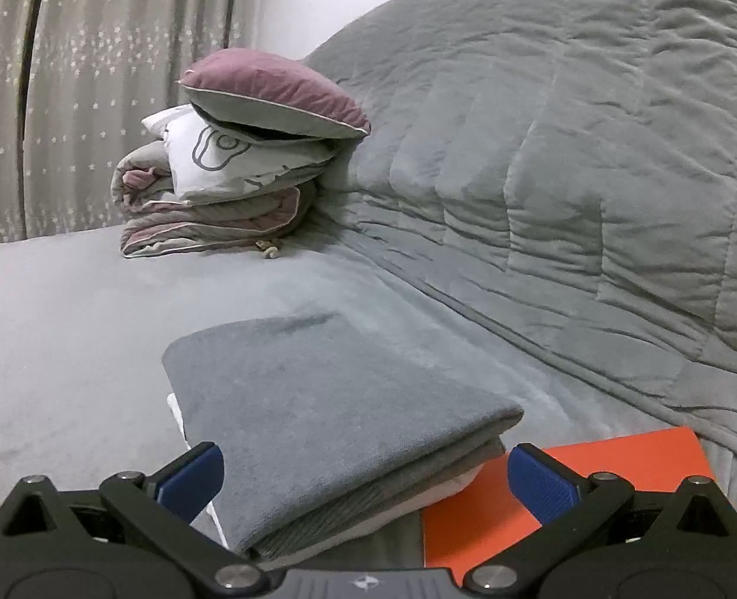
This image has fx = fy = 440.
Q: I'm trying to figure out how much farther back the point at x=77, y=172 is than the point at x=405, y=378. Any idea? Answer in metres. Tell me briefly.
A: Just about 1.74 m.
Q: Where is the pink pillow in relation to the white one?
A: The pink pillow is on top of the white one.
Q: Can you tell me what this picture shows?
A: A robot gripper's view of a bed with a grey padded headboard, a stack of folded fabric, an orange sheet or board, and a pile of bedding and pillows near a curtain.
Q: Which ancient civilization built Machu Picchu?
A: The Inca
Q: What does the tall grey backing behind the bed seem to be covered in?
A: Soft, quilted fabric
